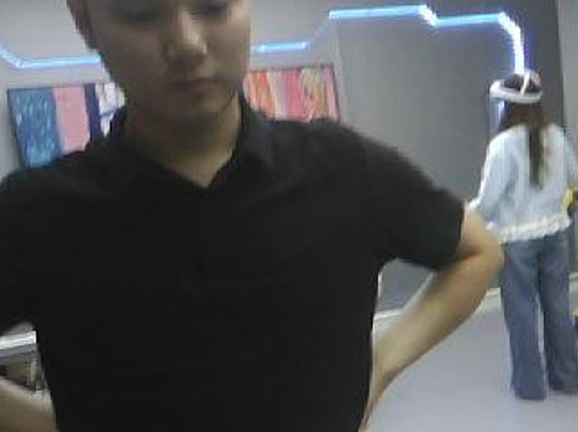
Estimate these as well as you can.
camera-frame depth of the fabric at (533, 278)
3.94 m
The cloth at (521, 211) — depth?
3.82 m
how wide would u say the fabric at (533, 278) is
0.30 m
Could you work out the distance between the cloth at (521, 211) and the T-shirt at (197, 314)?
3.04 m
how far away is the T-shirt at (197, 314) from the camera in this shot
0.93 m
